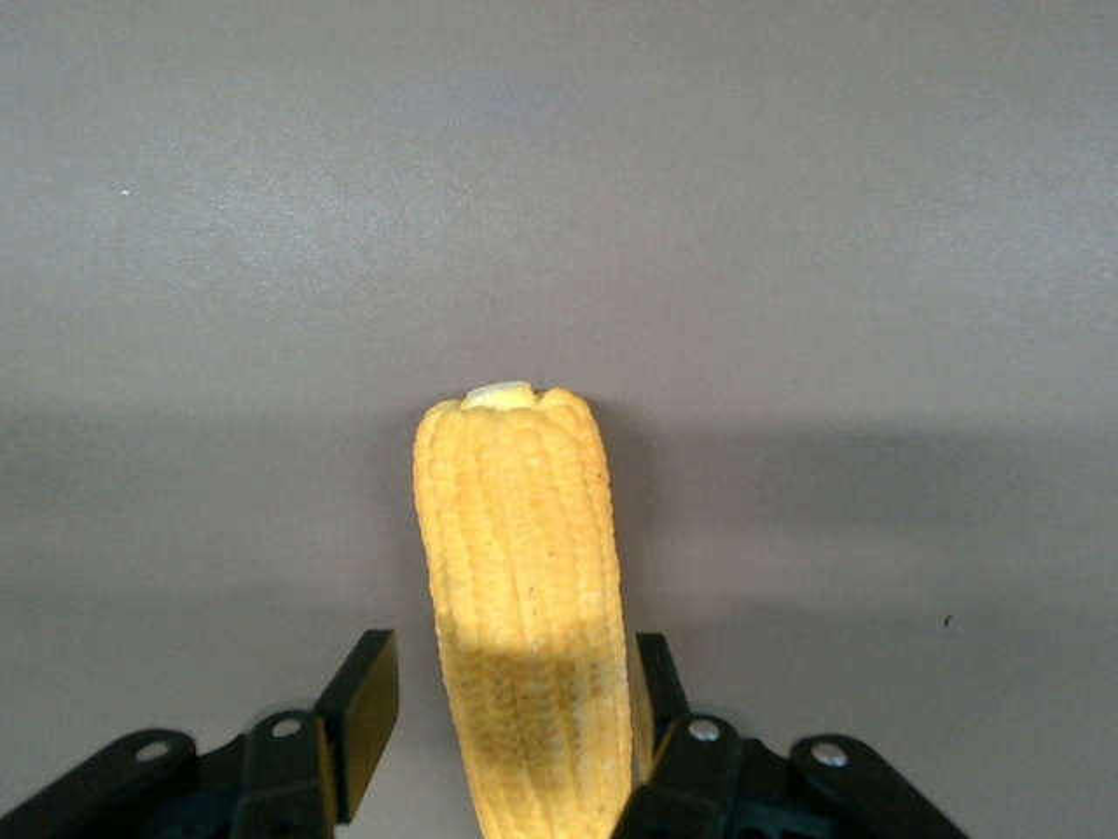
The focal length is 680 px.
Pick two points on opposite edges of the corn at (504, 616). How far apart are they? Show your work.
True span ≈ 4.8 cm
Endpoints: (436, 625), (621, 602)
Apparent span = √((621 − 436)² + (625 − 602)²) = 186 px
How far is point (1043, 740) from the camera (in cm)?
20.6
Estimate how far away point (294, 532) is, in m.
0.208
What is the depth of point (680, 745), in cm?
11.0
